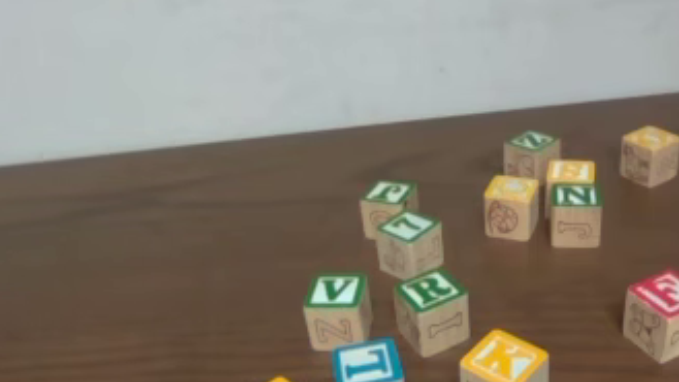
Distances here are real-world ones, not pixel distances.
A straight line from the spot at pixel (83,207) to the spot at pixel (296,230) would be 195 mm long.
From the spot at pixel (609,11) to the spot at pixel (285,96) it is 291 mm.
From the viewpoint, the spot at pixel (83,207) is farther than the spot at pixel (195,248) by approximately 82 mm.
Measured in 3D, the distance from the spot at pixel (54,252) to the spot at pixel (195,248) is 109 mm.
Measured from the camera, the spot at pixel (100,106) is 630 mm away.
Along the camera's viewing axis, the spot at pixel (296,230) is 478 mm out.
